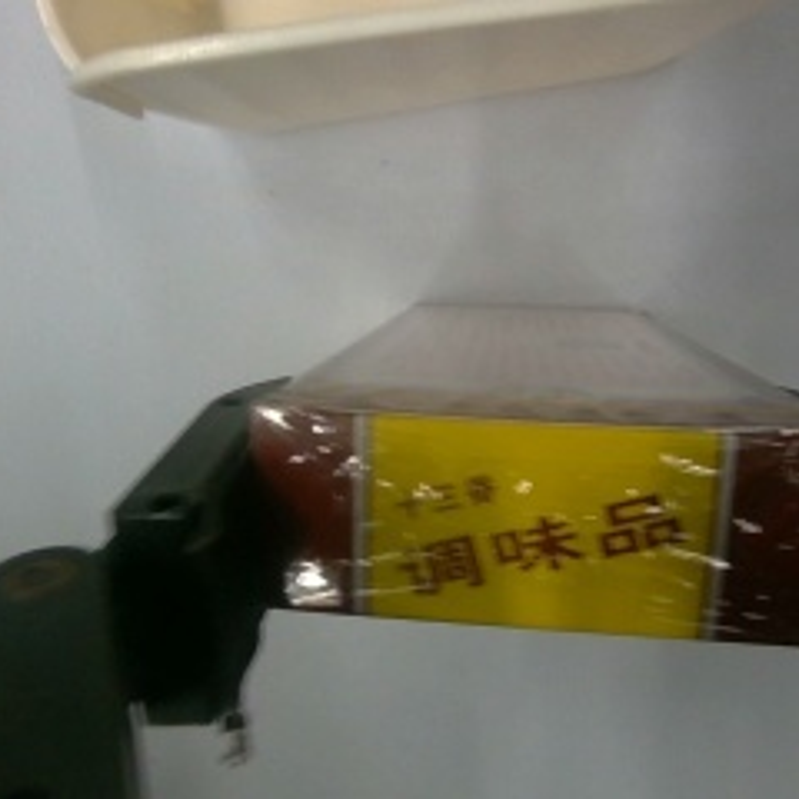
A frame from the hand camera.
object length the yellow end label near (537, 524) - 1.4 in
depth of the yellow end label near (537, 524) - 2.8 in
